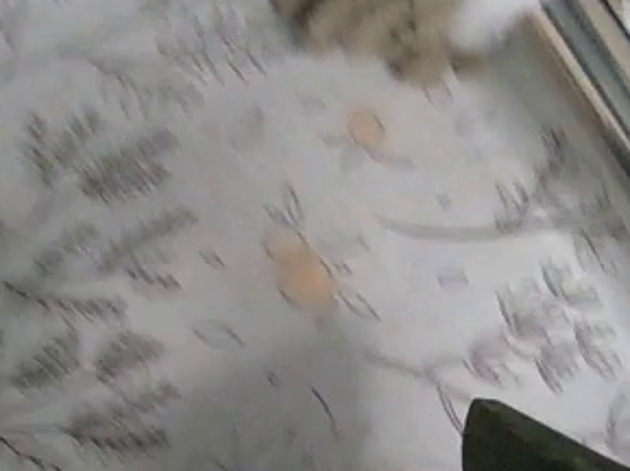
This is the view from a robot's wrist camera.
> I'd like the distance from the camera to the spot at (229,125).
20.0 cm
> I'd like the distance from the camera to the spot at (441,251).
20.5 cm
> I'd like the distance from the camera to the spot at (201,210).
19.1 cm
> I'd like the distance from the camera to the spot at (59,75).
19.2 cm
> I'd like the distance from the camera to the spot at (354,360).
19.0 cm
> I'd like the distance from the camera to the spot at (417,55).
20.6 cm
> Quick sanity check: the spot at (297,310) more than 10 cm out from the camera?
yep
